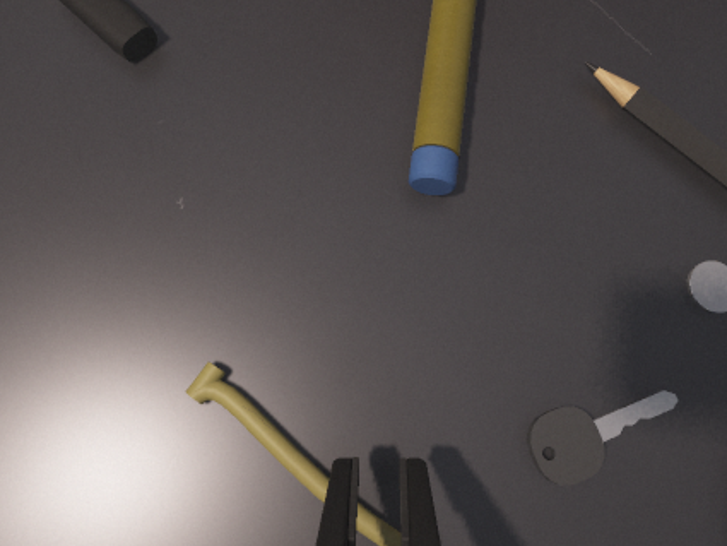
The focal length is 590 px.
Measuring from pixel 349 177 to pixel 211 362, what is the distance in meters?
0.075

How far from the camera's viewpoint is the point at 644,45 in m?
0.218

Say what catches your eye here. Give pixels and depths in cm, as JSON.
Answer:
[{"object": "plug", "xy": [94, 4], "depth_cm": 19.8}, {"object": "key", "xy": [584, 437], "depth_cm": 17.7}, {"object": "marker", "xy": [445, 77], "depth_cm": 19.2}, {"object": "coin", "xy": [714, 286], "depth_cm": 19.2}]

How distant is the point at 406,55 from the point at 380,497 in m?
0.151

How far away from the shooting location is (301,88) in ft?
0.678

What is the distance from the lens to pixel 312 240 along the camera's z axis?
0.193 m

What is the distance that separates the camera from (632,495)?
0.177m

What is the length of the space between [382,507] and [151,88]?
157mm

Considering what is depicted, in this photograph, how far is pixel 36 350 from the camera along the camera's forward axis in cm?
18.1

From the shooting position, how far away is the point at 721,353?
189mm

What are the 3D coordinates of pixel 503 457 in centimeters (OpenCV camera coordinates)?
(4.3, 5.6, 17.8)

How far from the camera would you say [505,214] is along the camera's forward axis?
198 millimetres

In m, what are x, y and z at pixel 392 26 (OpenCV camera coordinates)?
(0.011, -0.091, 0.215)

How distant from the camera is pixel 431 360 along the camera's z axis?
0.185 metres
